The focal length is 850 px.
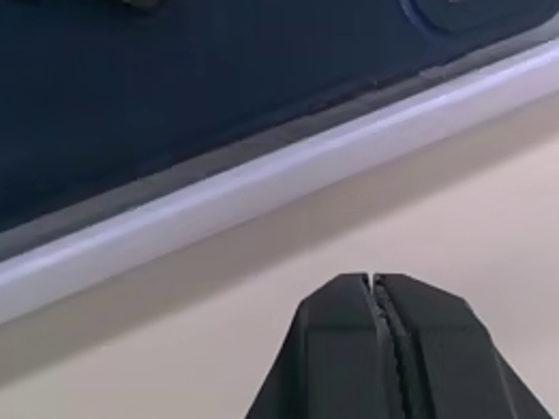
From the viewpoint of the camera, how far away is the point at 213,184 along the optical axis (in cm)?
15.8

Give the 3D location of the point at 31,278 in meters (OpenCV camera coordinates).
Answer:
(-0.044, 0.012, 0.150)

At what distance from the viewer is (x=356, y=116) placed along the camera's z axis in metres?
0.173

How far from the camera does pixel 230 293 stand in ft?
0.553

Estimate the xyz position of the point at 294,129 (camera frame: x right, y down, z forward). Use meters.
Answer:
(0.003, -0.016, 0.169)

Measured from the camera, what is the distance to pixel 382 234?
18.1cm

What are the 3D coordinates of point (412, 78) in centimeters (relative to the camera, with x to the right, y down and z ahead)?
(2.8, -2.7, 17.6)

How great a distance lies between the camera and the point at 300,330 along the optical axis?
3.07 inches

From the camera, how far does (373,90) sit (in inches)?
6.81

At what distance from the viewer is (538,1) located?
0.187m

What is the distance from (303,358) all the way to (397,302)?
0.045ft

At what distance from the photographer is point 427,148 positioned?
0.193 meters

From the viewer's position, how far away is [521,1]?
0.184 metres

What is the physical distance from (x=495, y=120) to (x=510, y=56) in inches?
0.64
